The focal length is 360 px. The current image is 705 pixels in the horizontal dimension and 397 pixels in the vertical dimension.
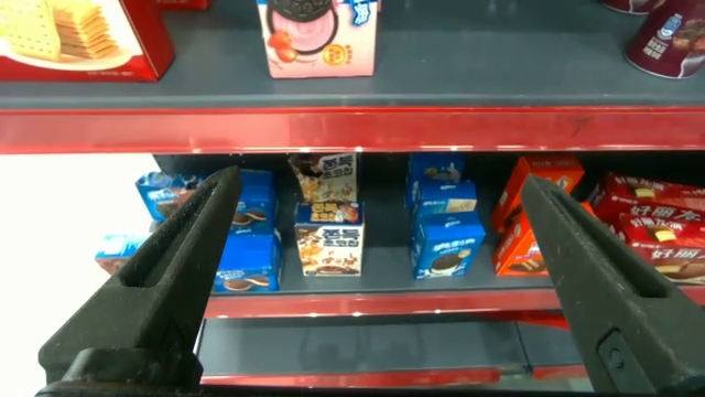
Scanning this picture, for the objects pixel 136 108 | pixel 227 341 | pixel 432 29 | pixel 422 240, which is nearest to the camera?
pixel 136 108

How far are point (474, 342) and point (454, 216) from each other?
22.26 inches

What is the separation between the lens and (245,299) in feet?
2.08

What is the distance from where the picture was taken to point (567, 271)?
11.1 cm

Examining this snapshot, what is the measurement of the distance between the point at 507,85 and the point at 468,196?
0.29 m

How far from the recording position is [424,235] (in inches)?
23.05

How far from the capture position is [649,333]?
7.8 centimetres

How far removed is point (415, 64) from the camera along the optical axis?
348mm

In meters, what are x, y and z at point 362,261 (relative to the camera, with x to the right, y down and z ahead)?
(0.021, 0.110, 0.679)

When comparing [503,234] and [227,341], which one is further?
[227,341]

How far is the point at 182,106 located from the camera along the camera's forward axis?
304 mm

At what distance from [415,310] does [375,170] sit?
0.31 meters

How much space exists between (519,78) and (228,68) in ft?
0.91

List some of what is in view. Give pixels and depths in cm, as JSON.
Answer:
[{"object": "pink-fronted cookie box", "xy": [320, 32], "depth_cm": 29.7}]

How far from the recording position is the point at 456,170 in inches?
25.88

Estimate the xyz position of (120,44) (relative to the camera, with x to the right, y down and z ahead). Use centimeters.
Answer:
(-19.3, -13.2, 29.6)

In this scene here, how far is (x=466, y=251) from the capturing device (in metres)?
0.61

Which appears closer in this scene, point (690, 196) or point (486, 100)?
point (486, 100)
